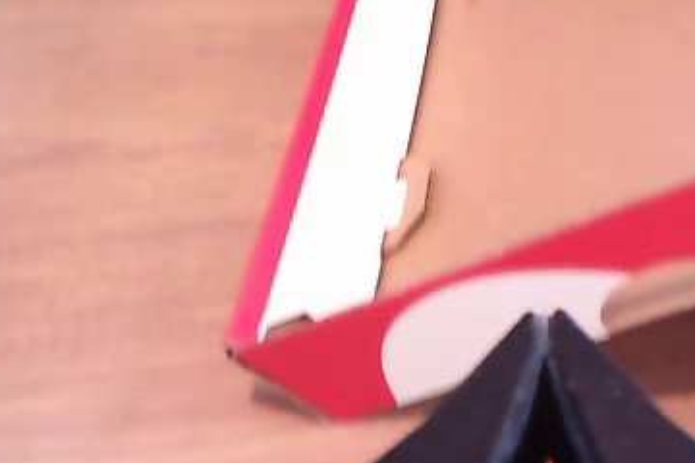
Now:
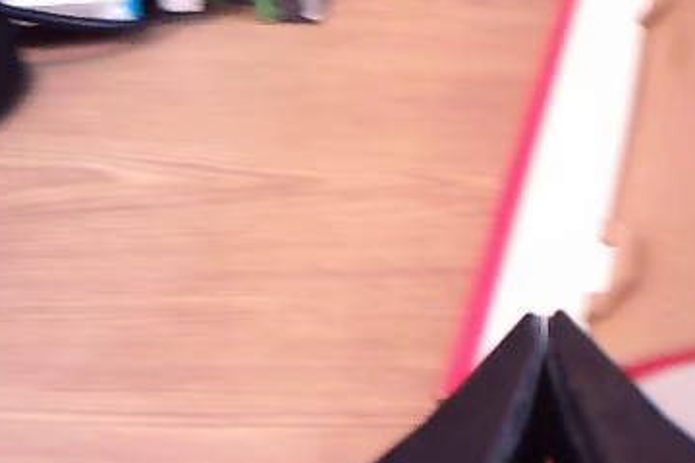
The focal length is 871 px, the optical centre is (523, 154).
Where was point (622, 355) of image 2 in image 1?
[415, 286]
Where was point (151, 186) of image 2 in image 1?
out of view
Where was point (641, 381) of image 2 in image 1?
[413, 306]
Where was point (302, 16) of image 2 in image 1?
out of view
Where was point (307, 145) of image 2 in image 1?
[94, 107]
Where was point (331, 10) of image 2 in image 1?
out of view
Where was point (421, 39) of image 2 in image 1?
out of view
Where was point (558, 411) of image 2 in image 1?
on the gripper
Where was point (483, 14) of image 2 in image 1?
out of view
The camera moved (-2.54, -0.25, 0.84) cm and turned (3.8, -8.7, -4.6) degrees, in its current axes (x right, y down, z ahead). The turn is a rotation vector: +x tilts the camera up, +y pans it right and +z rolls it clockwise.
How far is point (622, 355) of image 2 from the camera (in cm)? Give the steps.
Same point in image 1: (415, 286)
Lens distortion: small
With the camera's turn undone = (415, 286) rotated by (-3.8, 8.7, 4.6) degrees = (535, 341)
Shift in x = 535 - 622 = -87 px
Pixels from centre = 535 - 523 = 12 px
Depth = (focal length × move right - pixels from centre × move ahead) / shift = (871 × (-2.54) - 12 × 0.84) / (-87) = (-2212.34 - 10.08) / (-87) = -2222.42 / (-87) = 25.5 cm
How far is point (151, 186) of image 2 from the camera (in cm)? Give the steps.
Same point in image 1: out of view, so can't triangulate
Depth ≈ 34.8 cm
